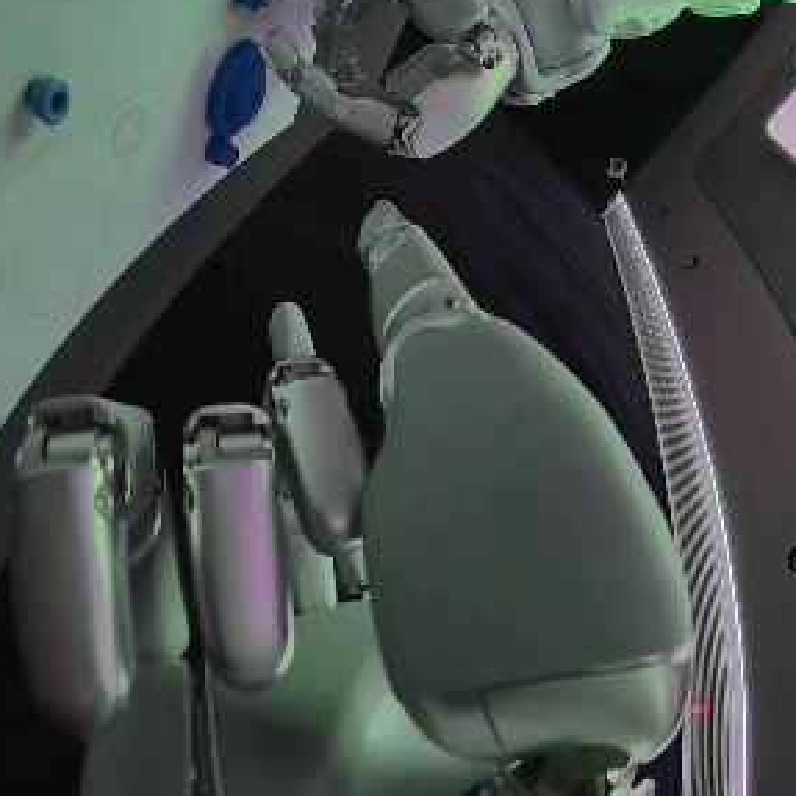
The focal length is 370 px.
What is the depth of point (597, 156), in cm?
254.6
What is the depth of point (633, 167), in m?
2.55
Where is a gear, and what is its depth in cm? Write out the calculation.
Pixel: (239, 90)
Edges: (217, 131), (258, 49)
Apparent span = sqrt((258 - 217)**2 + (131 - 49)**2) = 92 px
Physical span ~ 5.5 cm
Depth = focal length * physical span / apparent span = 370 * 5.5 / 92 = 22.1 cm
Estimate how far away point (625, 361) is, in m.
1.82
